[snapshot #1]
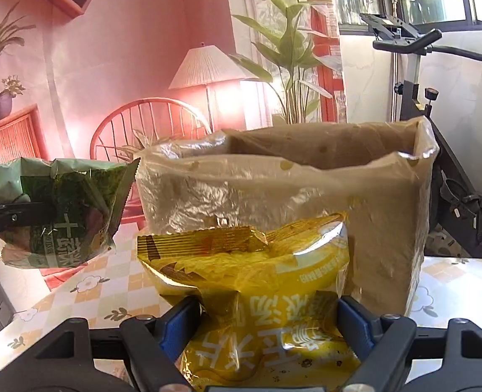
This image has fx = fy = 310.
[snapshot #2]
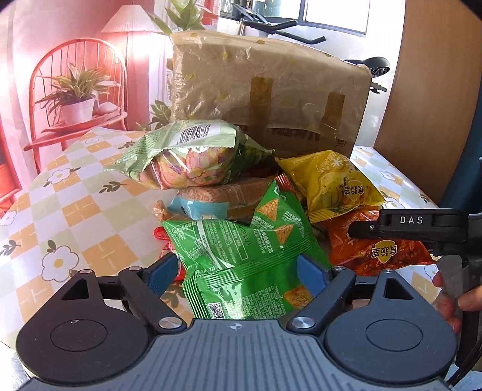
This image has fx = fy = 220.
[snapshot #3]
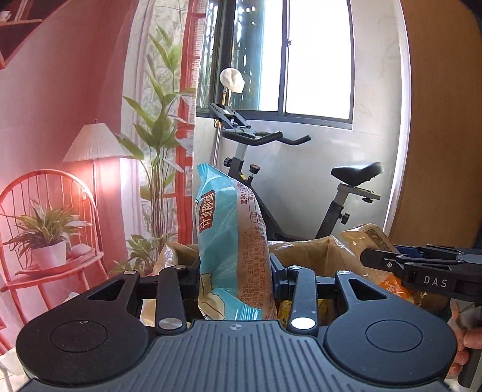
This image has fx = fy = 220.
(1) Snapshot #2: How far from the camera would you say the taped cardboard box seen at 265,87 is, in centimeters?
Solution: 27.3
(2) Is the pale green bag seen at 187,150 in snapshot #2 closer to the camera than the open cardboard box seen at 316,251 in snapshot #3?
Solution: yes
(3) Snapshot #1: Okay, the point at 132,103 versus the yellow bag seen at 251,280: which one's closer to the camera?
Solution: yellow bag seen at 251,280
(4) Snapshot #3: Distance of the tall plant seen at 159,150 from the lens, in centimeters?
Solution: 87.1
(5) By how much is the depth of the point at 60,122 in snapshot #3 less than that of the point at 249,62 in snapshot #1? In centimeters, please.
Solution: 43.5
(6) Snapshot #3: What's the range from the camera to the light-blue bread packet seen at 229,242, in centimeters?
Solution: 11.3
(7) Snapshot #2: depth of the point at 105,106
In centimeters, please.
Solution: 71.7
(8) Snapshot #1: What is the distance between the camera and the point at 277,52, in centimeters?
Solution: 94.6
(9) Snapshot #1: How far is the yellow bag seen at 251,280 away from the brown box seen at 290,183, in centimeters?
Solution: 11.0
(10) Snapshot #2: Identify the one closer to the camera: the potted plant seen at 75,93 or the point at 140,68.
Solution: potted plant seen at 75,93
